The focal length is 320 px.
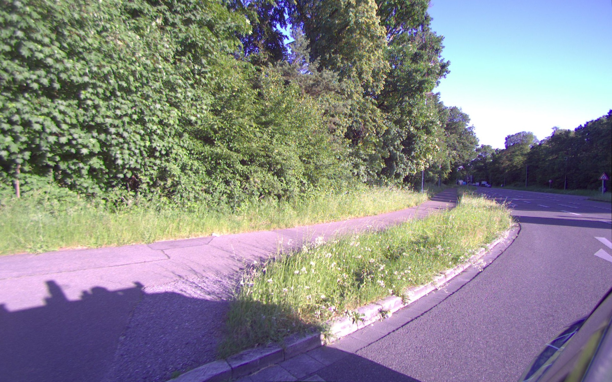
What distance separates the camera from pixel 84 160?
7.56 m

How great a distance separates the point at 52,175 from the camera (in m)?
8.03

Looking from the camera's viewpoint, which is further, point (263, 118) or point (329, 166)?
point (329, 166)

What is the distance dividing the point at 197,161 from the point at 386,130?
15108mm

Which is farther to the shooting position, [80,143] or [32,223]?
[80,143]

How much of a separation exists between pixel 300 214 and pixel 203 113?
13.8ft

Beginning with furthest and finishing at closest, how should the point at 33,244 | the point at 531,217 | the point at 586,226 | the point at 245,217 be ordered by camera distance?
the point at 531,217 → the point at 586,226 → the point at 245,217 → the point at 33,244

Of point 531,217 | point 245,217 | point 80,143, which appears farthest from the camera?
point 531,217

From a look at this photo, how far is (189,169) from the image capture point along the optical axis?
8948mm

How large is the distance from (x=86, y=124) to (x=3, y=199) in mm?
2193

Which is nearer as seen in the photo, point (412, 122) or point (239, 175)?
point (239, 175)

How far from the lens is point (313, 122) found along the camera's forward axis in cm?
1390

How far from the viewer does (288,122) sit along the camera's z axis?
1199cm

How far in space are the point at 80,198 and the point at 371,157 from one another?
592 inches

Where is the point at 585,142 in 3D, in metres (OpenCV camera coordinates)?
(67.38, -10.39, 75.33)

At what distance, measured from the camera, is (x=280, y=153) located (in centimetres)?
1110

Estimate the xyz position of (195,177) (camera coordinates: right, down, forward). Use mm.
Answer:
(-3100, -287, 9213)

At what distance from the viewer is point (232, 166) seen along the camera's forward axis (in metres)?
9.99

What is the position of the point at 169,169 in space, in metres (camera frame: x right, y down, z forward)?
(-3.48, -0.45, 8.33)

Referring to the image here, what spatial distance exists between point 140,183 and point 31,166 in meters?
2.44

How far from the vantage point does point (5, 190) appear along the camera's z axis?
7.79 metres

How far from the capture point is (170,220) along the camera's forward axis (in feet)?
24.1

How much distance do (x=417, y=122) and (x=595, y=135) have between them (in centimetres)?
7842
